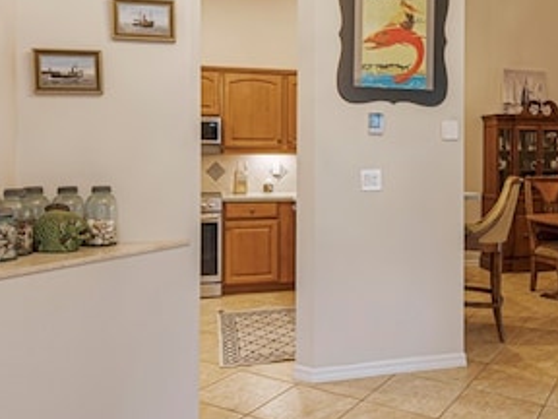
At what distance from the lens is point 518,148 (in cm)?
571

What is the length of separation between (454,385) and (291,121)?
3.11 m

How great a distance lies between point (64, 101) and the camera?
2.22 meters

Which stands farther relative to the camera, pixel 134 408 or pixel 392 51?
pixel 392 51

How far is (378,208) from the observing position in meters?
3.08

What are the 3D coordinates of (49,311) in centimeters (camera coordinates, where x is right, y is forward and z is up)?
(-70, 195, -31)

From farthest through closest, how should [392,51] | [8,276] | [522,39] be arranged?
[522,39] → [392,51] → [8,276]

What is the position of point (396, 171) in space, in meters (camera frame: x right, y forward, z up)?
(0.66, 3.07, 0.21)

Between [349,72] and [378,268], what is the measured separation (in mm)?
1073

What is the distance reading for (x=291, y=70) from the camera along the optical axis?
5.39 meters

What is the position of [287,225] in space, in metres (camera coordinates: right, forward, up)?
(0.11, 5.27, -0.13)

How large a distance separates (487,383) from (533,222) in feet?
7.09

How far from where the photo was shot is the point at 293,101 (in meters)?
5.43

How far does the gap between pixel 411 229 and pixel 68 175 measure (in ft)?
5.78

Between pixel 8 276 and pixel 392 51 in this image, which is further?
pixel 392 51

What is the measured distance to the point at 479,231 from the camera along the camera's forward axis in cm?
348

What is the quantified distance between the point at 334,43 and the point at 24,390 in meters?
2.03

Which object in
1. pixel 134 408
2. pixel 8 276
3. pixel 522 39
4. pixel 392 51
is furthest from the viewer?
pixel 522 39

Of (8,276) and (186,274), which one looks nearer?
(8,276)

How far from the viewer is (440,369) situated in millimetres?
3210

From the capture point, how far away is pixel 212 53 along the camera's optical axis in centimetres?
560

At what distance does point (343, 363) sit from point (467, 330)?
1.23m

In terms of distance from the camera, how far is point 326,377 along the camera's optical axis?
10.2ft
